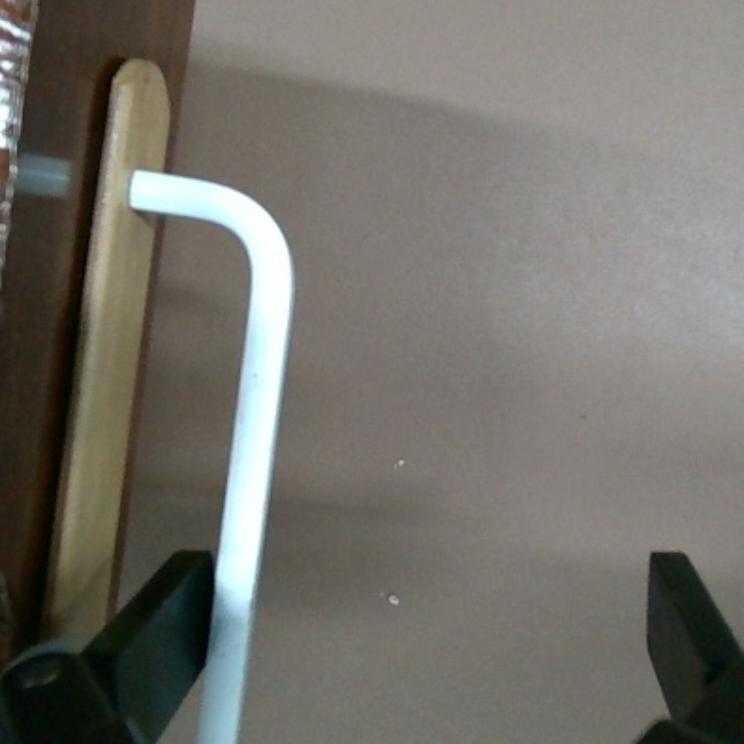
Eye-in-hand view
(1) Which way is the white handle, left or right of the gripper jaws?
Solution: Left
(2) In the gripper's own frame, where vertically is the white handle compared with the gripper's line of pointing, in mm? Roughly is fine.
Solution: Up by 87 millimeters
